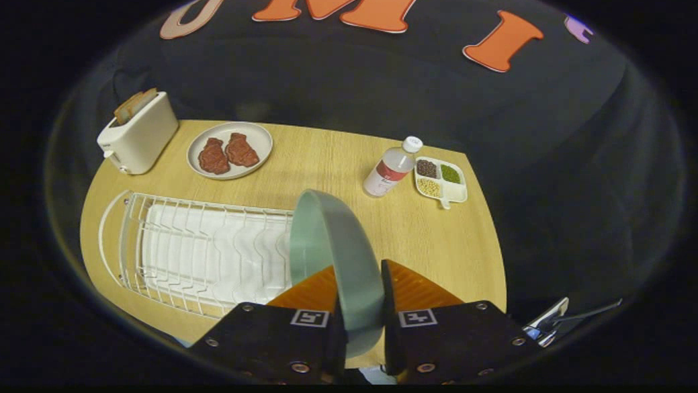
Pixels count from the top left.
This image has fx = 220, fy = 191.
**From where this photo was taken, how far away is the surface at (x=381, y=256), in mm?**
Around 416 mm.

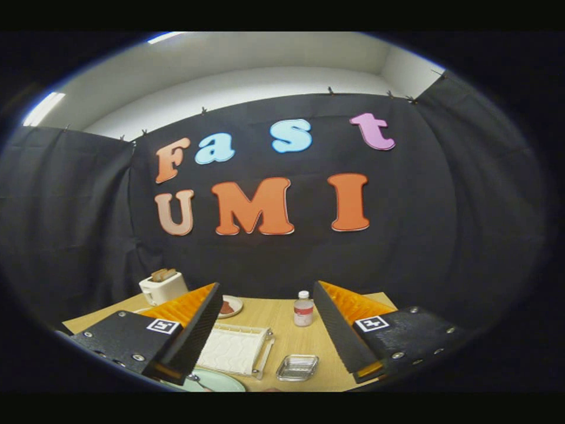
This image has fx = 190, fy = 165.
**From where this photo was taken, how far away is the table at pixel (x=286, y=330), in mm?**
Around 564 mm.

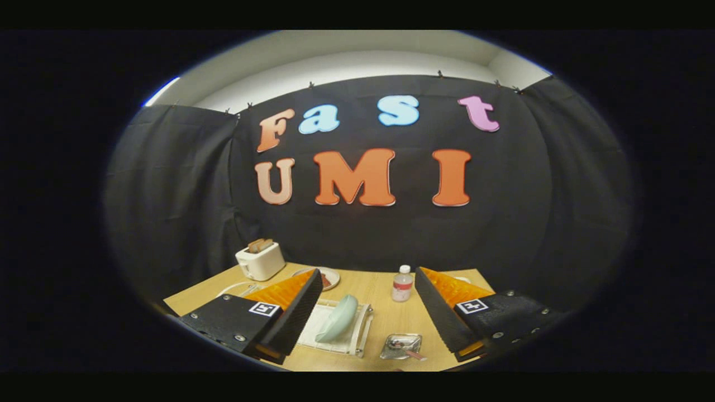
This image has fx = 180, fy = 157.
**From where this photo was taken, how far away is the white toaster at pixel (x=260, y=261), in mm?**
Around 615 mm.

